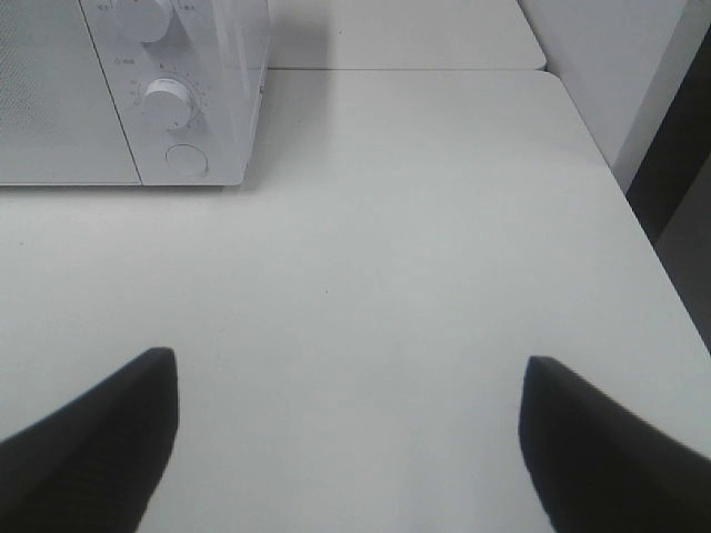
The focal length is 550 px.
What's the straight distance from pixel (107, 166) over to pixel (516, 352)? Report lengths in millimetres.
378
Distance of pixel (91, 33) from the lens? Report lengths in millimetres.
408
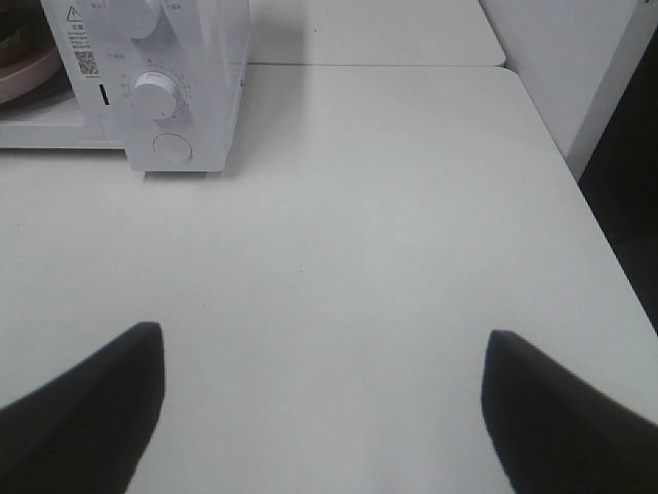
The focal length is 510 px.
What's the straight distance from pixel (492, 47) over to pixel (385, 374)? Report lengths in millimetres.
527
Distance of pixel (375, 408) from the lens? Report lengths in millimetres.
359
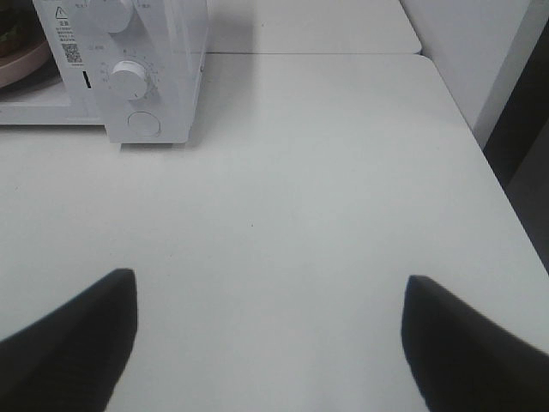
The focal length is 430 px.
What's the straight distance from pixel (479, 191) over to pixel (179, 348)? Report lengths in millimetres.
353
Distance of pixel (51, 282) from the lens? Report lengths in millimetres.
397
